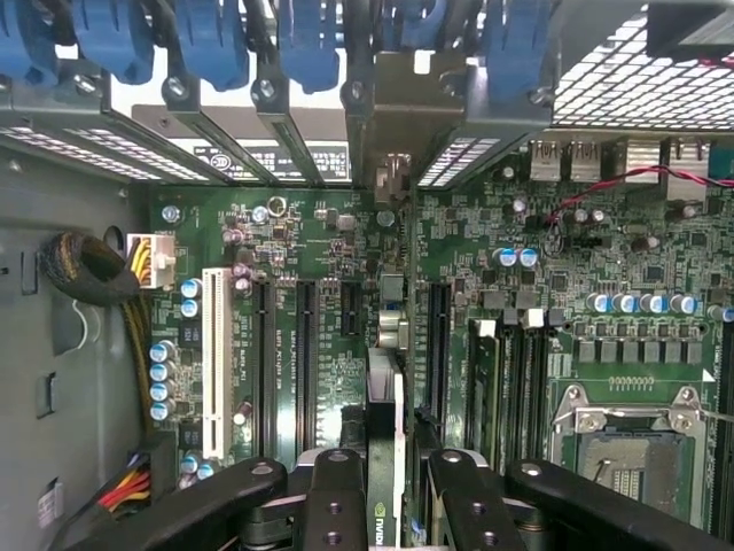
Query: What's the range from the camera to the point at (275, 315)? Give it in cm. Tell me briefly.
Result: The camera is 21.2 centimeters from the point at (275, 315).
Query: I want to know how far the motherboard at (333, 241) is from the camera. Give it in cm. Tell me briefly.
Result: I'd estimate 21.2 centimeters.
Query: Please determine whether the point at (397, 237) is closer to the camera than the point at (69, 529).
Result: no
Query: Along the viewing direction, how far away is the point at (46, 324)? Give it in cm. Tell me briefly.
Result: 15.4 centimeters.
